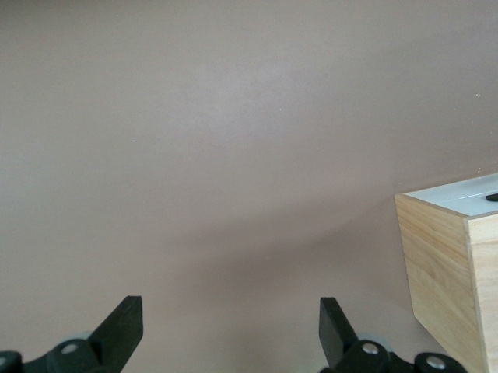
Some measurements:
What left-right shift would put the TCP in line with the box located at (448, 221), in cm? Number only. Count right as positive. +28.0
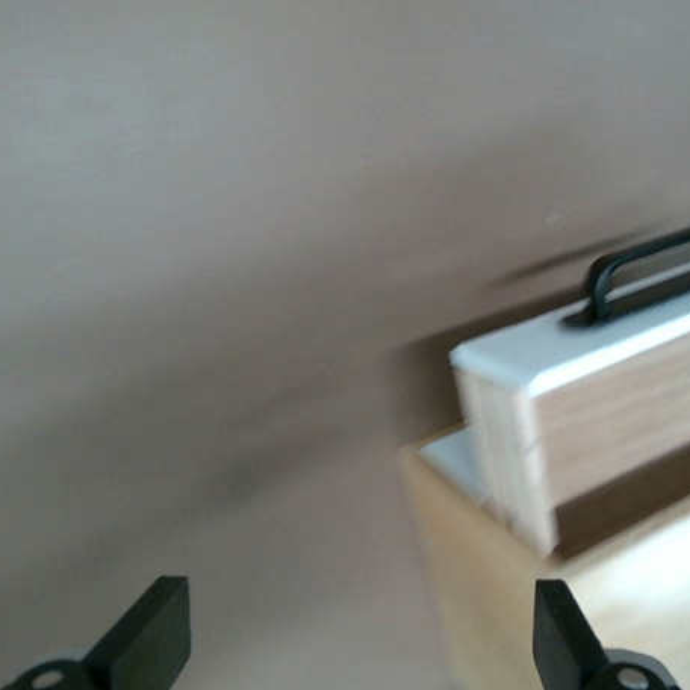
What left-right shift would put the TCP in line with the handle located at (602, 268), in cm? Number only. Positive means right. +13.0
